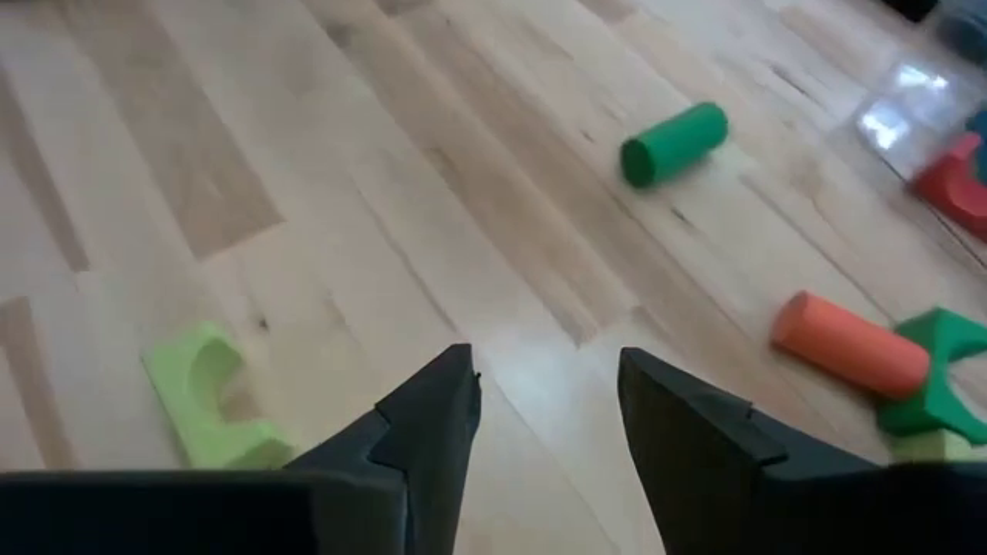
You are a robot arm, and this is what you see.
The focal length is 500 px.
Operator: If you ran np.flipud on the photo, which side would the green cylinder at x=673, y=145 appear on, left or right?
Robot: right
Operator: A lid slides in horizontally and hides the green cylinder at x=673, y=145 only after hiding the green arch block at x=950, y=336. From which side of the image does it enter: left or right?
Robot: right
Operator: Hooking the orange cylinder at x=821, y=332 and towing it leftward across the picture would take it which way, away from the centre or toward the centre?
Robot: toward the centre
